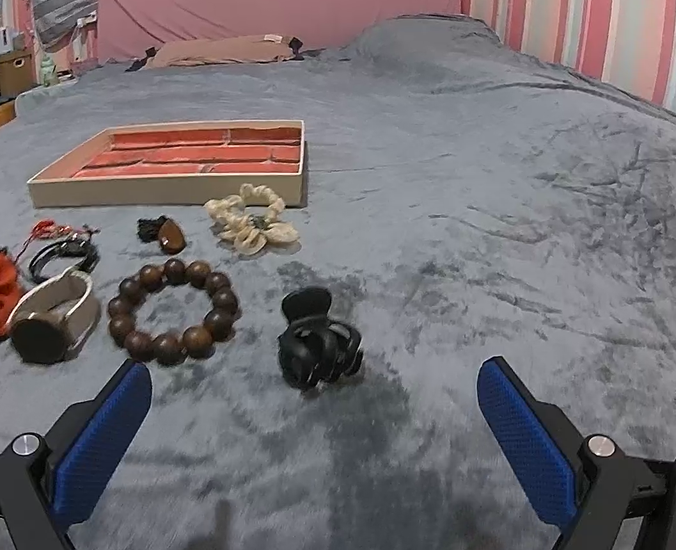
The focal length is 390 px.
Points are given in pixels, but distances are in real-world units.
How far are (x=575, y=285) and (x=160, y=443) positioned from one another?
348 millimetres

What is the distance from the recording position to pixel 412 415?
210mm

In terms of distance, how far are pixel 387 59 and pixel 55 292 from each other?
1.398 meters

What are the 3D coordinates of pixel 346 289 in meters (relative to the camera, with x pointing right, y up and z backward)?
(0.006, -0.011, -0.296)

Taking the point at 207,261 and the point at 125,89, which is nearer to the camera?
the point at 207,261

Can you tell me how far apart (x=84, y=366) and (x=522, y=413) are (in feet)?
0.783

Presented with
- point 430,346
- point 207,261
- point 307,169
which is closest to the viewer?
point 430,346

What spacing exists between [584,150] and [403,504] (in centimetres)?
54.5

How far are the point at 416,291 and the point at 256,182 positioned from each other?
0.636ft

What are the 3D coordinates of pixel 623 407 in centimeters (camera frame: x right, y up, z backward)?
(19.3, -9.1, -20.3)

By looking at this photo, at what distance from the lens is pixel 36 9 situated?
1.342 metres

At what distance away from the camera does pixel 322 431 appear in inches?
7.72

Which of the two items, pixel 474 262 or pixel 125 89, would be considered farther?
pixel 125 89

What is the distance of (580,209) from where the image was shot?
0.410 meters

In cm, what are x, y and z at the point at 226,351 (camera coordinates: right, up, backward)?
(-6.9, -4.8, -23.8)

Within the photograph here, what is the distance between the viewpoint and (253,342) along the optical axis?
246 millimetres

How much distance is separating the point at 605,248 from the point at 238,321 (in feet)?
1.250

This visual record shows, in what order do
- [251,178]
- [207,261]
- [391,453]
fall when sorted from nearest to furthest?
1. [391,453]
2. [207,261]
3. [251,178]

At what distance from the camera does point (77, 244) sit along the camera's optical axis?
293 millimetres

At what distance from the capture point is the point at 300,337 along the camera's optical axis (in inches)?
8.53

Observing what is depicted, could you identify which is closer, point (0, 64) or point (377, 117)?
point (377, 117)

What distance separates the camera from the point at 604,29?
0.927 m

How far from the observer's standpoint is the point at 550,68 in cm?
110.2
